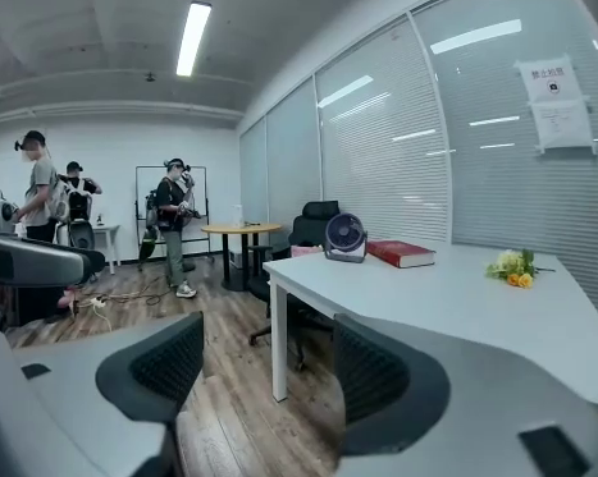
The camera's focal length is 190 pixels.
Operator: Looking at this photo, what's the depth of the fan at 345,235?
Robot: 0.80 meters
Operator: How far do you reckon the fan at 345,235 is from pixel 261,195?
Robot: 2.38 meters
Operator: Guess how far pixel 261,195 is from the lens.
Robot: 2.94 meters
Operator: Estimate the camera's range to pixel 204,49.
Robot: 2.09 meters
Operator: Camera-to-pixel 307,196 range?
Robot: 2.08 meters
